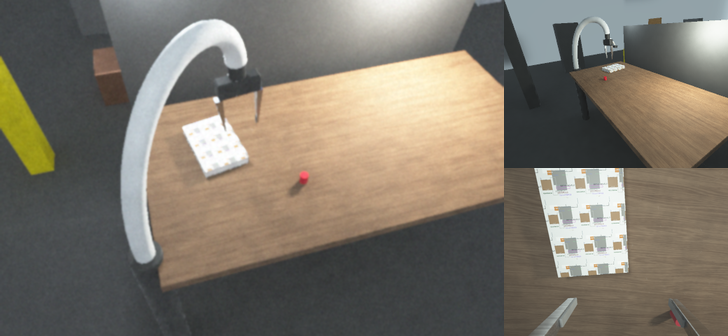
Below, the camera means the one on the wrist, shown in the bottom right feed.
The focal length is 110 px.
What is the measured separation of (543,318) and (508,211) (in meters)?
0.249

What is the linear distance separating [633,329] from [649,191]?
1.106 ft

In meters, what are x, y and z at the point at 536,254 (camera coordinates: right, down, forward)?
(-0.167, 0.005, 0.243)

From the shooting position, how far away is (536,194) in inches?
8.49

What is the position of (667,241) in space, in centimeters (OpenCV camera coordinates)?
(11.3, -2.4, 22.5)

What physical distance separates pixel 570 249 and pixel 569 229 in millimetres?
36

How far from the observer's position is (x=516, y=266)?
0.824ft

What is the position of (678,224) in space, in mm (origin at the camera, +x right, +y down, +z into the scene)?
(134, -59, 216)

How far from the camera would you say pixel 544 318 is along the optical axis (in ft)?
0.922

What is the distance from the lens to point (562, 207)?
19.3 centimetres

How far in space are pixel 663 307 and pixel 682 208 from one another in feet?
0.785

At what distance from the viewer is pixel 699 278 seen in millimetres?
242

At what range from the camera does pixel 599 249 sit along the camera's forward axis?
20.7 centimetres

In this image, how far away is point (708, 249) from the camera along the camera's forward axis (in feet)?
0.737

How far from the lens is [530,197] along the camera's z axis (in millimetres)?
218

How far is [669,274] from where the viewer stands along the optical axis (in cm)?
24.2
